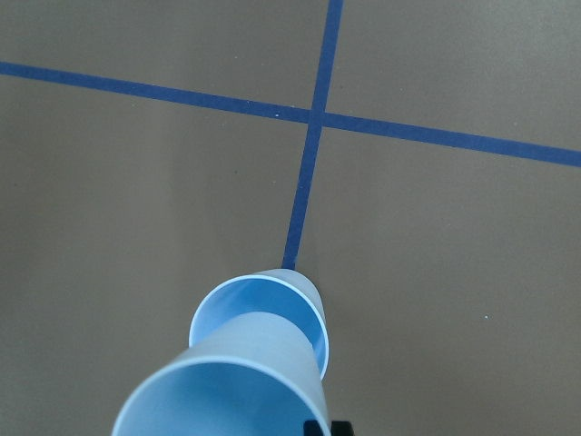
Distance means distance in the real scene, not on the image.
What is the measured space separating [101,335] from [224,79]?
222mm

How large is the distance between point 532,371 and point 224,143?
26.6 centimetres

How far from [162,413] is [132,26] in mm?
277

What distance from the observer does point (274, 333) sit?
18.1cm

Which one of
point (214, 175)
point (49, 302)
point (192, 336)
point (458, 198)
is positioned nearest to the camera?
point (192, 336)

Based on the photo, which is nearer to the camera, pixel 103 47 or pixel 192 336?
pixel 192 336

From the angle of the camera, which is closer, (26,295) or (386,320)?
(386,320)

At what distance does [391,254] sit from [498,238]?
0.234 ft

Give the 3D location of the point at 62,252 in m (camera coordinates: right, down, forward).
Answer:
(-0.184, 0.029, 0.336)

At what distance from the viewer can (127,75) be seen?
0.320 metres

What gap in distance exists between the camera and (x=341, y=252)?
0.981 ft

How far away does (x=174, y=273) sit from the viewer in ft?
1.053

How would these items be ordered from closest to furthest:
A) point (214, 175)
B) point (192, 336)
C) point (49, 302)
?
point (192, 336), point (214, 175), point (49, 302)

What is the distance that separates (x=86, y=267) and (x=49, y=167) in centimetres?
8.6

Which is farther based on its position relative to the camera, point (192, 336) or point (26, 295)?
point (26, 295)

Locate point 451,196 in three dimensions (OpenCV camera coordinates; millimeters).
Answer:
(110, -14, 285)

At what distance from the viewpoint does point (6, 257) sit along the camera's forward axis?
34.5 centimetres

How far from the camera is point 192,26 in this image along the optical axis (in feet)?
1.017

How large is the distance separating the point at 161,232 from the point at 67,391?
15.7cm

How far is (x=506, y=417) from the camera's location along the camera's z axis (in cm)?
28.5

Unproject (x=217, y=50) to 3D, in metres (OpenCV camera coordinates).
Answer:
(-0.054, -0.122, 0.308)

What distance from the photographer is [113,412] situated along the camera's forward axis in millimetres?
335

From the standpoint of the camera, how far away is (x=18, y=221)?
1.121ft
